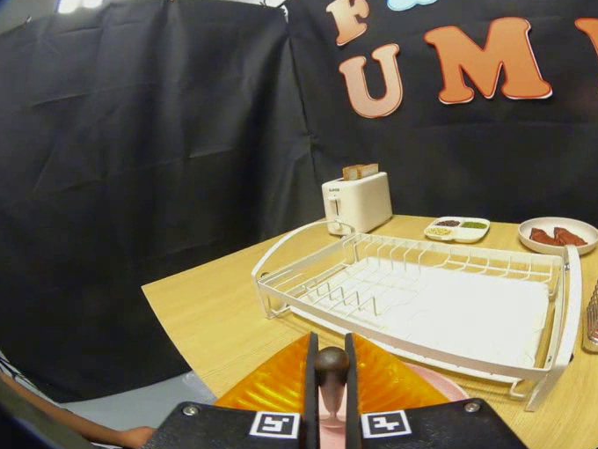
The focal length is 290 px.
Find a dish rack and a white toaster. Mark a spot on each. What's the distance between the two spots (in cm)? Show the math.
Dish rack: pixel (459, 306), depth ≈ 36.4 cm
White toaster: pixel (358, 199), depth ≈ 69.5 cm
Difference across the image ≈ 22.9 cm
Depth difference = 69.5 - 36.4 = 33.1 cm
Straight-line distance = sqrt(difference across the image^2 + depth difference^2) = sqrt(22.9^2 + 33.1^2) = 40.2 cm
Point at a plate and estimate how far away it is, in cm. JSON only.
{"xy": [448, 234], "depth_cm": 62.9}
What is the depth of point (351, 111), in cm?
99.7
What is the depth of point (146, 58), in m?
0.703
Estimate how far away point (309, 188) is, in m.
1.195
